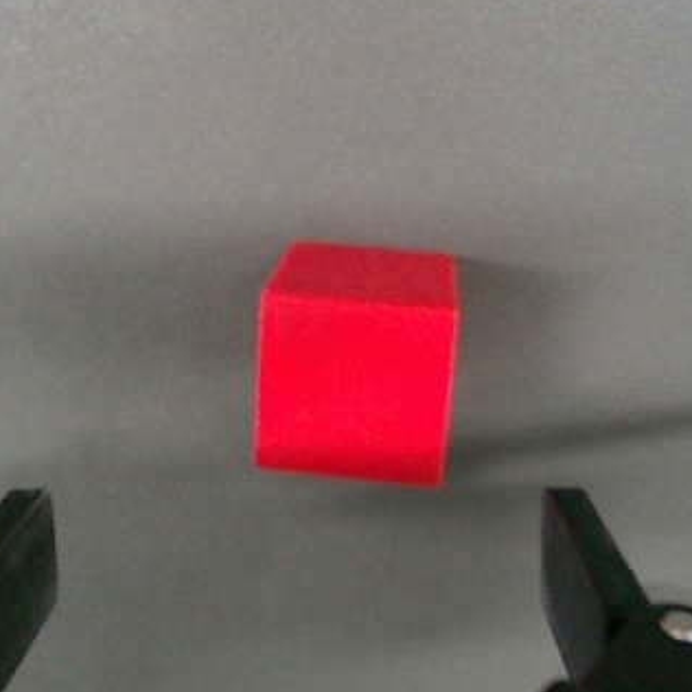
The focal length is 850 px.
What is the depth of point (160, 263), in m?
0.18
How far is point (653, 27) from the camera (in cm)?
16.4
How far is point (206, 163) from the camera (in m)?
0.18
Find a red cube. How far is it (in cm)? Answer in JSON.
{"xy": [358, 362], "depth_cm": 14.5}
